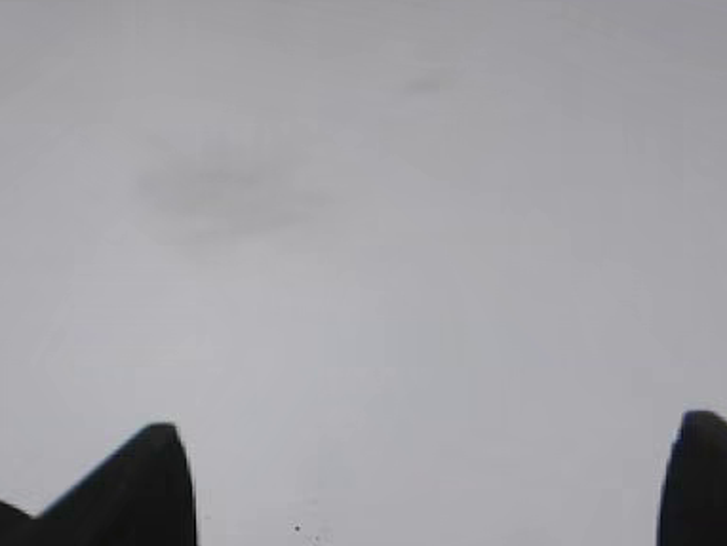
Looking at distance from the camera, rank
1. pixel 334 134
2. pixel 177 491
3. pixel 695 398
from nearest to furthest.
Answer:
pixel 177 491 < pixel 695 398 < pixel 334 134

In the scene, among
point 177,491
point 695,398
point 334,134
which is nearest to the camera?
point 177,491

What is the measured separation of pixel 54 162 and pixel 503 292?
0.170m

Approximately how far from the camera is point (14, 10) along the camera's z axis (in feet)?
1.238

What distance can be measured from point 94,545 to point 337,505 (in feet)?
0.726

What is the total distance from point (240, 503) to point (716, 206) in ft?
0.644

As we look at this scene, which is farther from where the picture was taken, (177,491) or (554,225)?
(554,225)

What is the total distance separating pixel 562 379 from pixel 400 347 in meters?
0.057

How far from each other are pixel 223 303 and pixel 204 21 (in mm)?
114

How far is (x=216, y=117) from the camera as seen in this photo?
35.7 centimetres

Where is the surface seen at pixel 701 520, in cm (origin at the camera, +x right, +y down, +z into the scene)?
(3.8, 2.8, 10.2)

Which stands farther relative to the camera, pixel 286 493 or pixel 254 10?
pixel 254 10

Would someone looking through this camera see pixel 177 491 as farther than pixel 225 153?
No

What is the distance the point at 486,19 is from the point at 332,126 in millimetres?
74

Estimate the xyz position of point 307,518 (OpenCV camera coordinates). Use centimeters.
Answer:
(-1.8, 8.0, 30.5)

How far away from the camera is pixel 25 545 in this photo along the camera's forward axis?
9.1 centimetres

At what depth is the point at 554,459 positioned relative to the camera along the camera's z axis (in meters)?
0.304

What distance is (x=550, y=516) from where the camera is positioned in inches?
11.75

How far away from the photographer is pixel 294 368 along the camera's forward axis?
322 mm

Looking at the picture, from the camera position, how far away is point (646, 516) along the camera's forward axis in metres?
0.296

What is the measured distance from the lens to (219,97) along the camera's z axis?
0.359 meters

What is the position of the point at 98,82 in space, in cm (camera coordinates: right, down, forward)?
(-9.9, -7.1, 36.4)

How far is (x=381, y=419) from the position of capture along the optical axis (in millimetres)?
313
